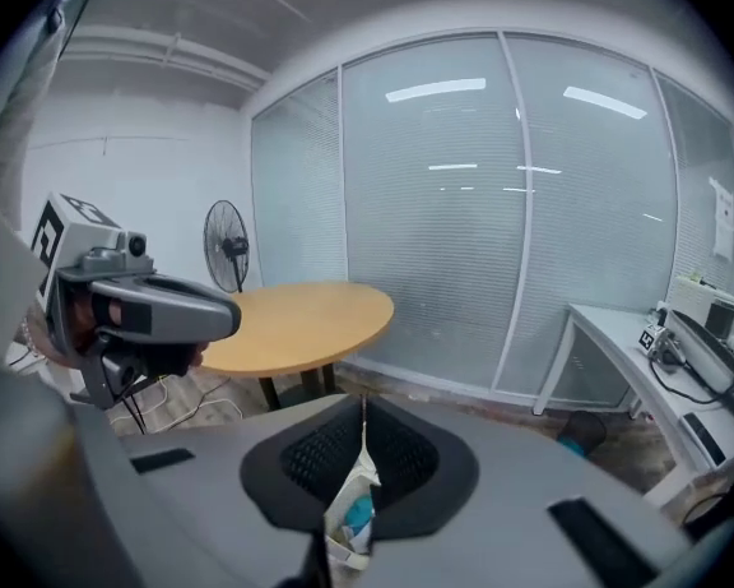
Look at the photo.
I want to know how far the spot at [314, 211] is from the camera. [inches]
roughly 52.4 inches

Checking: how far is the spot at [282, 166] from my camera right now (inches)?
roughly 52.8 inches

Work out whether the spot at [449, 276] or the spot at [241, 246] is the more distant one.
the spot at [241, 246]

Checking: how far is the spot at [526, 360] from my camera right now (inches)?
roughly 37.8 inches

